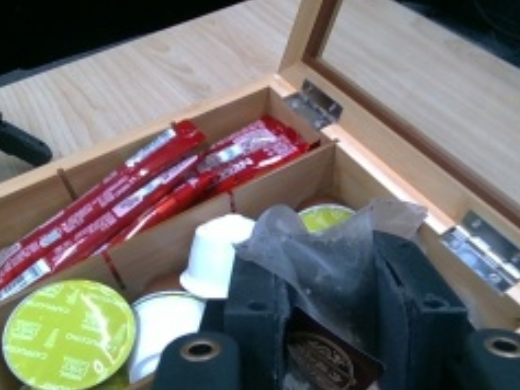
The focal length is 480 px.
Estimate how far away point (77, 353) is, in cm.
20.1
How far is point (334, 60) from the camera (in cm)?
29.1
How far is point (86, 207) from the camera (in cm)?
26.4
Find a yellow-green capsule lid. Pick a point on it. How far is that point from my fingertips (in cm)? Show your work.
Where the fingertips would meet: pixel (319, 264), depth ≈ 11.2 cm
Yellow-green capsule lid: pixel (71, 327), depth ≈ 20.6 cm
Ahead = object depth − fingertip depth = 20.6 − 11.2 = 9.4 cm
Right of the fingertips ≈ -10.0 cm
Down from the fingertips ≈ 3.3 cm
Total distance = √(ahead² + right² + down²) = √(9.4² + (-10.0)² + 3.3²) = 14.1 cm
